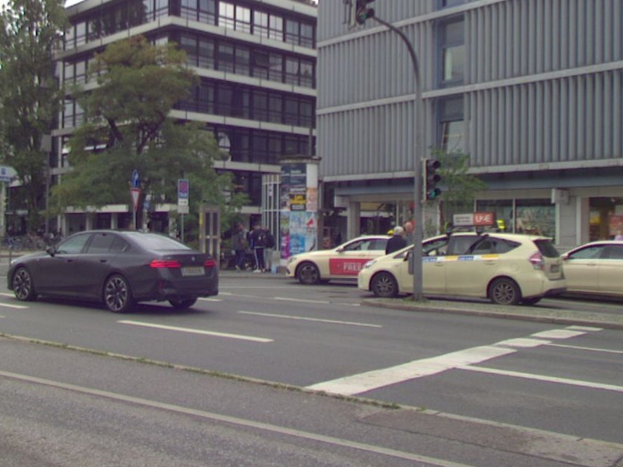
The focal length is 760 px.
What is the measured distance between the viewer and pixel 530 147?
120 ft

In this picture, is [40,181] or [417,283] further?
[40,181]

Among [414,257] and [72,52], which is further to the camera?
[72,52]

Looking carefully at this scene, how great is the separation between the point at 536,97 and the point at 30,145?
43867mm

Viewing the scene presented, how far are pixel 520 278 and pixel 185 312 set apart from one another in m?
7.33

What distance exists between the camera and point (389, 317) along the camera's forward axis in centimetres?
1323

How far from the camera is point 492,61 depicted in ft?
124

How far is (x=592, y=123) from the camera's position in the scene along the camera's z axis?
115ft

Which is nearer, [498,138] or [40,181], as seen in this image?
[498,138]

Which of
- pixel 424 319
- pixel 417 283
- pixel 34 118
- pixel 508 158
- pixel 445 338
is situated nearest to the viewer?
pixel 445 338

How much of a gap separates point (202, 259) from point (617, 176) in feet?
86.1

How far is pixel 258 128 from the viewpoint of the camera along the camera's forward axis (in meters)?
65.1

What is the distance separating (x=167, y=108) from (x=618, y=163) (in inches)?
757

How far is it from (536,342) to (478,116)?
2988 cm

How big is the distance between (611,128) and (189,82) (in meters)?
18.2

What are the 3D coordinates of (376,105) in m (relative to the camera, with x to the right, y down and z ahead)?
(3.45, -6.86, 42.92)

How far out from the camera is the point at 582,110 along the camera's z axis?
35.0 metres

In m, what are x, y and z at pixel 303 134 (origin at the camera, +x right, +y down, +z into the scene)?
(-0.91, -8.78, 69.89)

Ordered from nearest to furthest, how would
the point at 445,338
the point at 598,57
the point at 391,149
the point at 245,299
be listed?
the point at 445,338 → the point at 245,299 → the point at 598,57 → the point at 391,149

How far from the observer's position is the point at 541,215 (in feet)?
191

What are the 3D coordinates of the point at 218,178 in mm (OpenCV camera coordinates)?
(-3770, -2134, 30326)

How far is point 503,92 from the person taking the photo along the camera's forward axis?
124ft

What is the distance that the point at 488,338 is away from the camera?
10.9 meters
